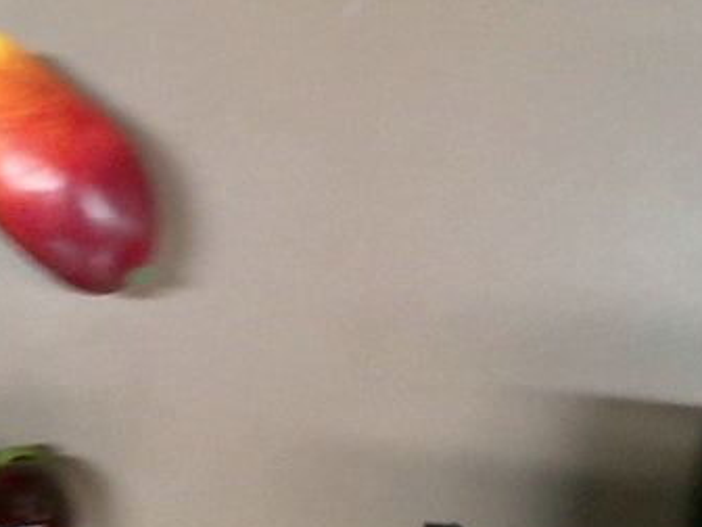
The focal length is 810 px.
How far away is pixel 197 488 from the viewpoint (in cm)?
35.2

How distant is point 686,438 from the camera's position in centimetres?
36.2

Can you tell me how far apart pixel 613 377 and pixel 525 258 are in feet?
0.20

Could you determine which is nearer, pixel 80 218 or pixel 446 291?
pixel 80 218

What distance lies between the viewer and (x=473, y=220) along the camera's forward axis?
358 millimetres

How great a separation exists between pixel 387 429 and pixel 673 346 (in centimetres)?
12.5

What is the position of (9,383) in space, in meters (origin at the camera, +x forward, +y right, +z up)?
(0.349, -0.154, -0.055)

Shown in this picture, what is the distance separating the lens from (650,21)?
14.23 inches

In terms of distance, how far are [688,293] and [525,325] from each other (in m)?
0.07

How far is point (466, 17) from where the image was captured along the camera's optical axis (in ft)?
1.17

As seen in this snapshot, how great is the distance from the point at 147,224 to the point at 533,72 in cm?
17.7

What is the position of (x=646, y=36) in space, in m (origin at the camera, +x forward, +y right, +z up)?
(0.361, 0.123, 0.096)

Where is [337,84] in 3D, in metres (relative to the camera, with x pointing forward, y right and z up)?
(0.355, -0.007, 0.078)

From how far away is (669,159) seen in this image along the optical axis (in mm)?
362

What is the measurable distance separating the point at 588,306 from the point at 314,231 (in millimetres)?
120

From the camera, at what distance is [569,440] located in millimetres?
360

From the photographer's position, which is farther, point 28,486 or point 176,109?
point 176,109

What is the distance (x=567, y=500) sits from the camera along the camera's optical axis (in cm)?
36.0

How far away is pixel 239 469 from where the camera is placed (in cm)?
35.3

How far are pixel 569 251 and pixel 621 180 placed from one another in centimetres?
3.7
